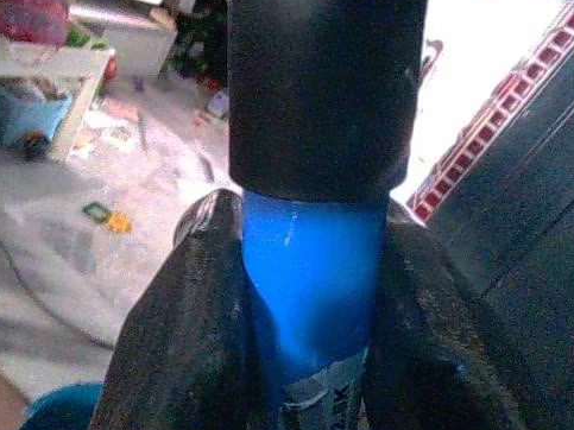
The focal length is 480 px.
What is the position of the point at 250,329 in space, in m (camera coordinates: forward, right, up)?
(0.071, -0.005, -0.017)

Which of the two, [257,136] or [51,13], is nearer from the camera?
[257,136]

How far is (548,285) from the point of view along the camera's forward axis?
50.9 cm

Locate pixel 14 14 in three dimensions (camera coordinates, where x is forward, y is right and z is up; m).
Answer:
(1.030, -0.611, 0.449)

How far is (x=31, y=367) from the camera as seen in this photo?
915mm

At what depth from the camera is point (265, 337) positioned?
70mm

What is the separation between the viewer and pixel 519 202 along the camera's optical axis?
53.8cm

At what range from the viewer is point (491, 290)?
56.1 cm

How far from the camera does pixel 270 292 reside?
0.067 m

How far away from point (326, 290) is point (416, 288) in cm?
1.2

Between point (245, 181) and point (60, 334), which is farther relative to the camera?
point (60, 334)

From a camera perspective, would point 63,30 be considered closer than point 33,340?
No

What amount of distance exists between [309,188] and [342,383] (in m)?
0.031

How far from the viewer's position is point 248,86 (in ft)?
0.200

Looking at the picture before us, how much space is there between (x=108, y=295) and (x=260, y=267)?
3.902ft

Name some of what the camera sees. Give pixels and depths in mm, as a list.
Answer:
- blue broom handle (313,299): 66 mm

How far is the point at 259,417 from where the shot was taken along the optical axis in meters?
0.077

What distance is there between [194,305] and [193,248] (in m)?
0.012
